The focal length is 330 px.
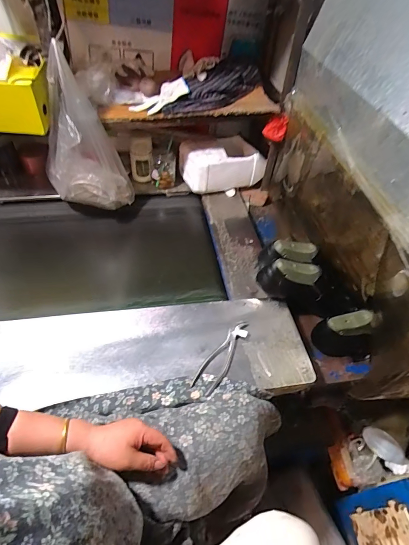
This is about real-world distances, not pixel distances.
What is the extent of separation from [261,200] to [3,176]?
0.88 metres

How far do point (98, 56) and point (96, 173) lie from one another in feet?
1.14

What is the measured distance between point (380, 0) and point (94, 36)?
2.304 feet

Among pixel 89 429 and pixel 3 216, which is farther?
pixel 3 216

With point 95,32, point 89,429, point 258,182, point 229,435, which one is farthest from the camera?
point 258,182

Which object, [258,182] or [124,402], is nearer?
[124,402]

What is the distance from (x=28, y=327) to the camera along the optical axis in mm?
712

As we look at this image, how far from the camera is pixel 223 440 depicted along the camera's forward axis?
571 mm

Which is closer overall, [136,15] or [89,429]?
[89,429]

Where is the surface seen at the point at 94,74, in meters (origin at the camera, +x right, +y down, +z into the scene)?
(-0.288, -0.519, 0.863)

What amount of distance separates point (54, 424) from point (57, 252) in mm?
651

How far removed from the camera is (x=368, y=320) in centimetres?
76.9

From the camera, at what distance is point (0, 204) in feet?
3.34

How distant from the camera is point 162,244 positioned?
99.6 centimetres

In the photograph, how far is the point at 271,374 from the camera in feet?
2.25

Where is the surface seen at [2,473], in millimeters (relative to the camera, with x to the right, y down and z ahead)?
(-175, 174, 285)

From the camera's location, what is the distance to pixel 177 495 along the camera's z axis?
20.76 inches

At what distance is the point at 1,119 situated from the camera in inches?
29.37

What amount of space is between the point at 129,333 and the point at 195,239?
0.38m

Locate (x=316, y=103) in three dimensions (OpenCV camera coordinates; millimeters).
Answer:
(276, -417, 813)

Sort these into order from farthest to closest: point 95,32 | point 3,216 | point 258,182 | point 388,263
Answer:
1. point 258,182
2. point 3,216
3. point 95,32
4. point 388,263

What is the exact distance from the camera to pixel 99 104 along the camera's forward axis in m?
0.89

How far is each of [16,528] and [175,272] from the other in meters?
0.68
